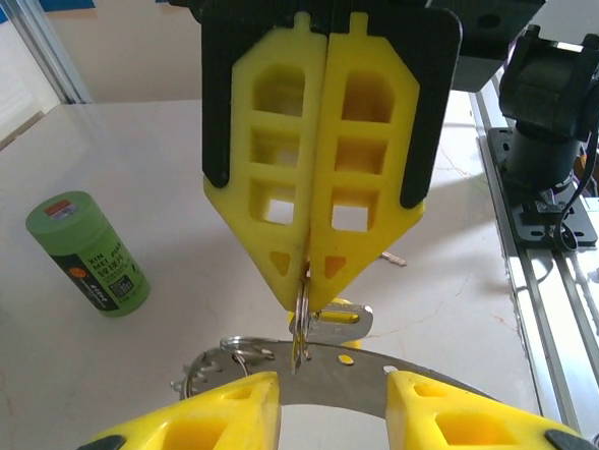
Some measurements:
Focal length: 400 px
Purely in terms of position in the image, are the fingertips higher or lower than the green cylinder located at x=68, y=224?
Lower

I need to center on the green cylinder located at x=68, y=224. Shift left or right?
Left

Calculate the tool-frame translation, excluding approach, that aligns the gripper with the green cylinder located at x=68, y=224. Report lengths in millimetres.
Left: 193 millimeters, down: 42 millimeters

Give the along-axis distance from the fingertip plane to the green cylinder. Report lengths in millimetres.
199 millimeters

